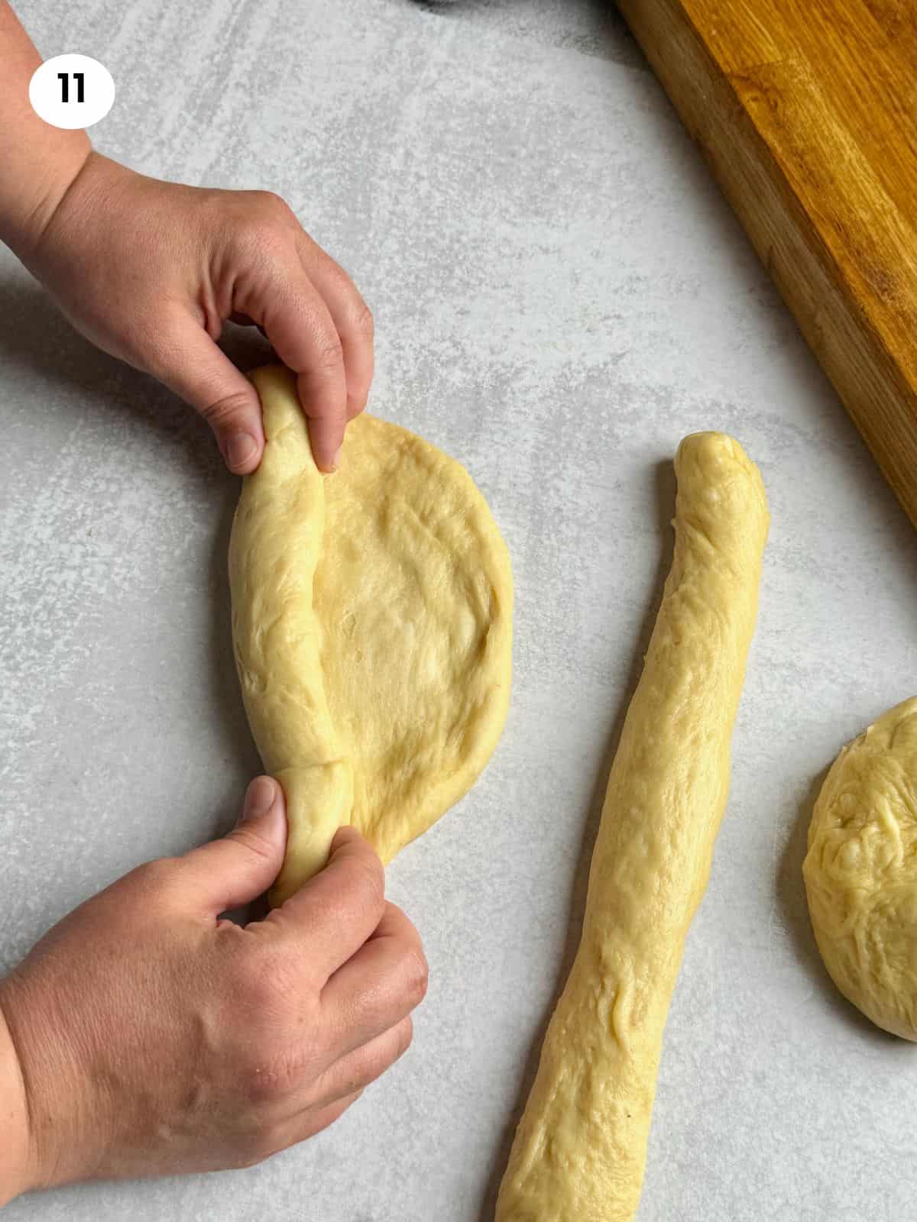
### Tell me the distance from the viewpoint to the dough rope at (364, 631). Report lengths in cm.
56.4

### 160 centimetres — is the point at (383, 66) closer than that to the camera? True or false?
True.

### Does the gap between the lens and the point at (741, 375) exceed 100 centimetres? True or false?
False.

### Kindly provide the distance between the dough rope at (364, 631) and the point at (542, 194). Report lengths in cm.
19.9

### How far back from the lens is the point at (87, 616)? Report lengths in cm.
57.2

